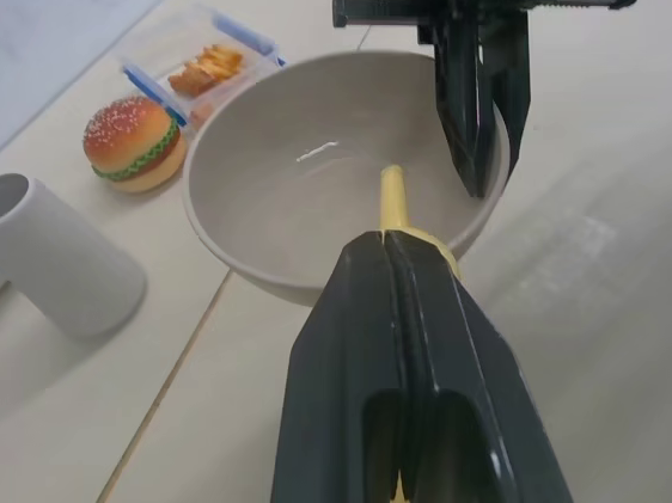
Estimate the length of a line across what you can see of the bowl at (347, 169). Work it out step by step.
Actual size ≈ 12.5 cm
Edges: (189, 218), (502, 122)
Size in pixels = sqrt((502 - 189)^2 + (218 - 122)^2) = 327 px
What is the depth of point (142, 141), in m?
0.435
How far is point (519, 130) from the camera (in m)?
0.193
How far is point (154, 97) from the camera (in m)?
0.523
